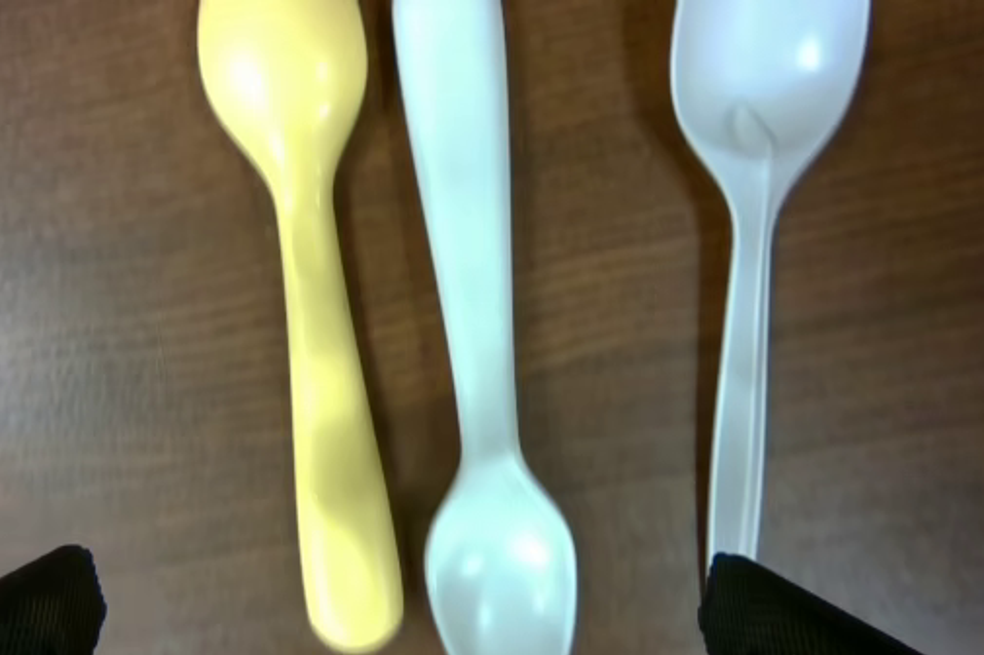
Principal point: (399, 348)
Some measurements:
**Question:** camera frame is x right, y down, z forward. where is the yellow handle, in centimeters?
**Answer:** (-1.0, 4.8, 13.9)

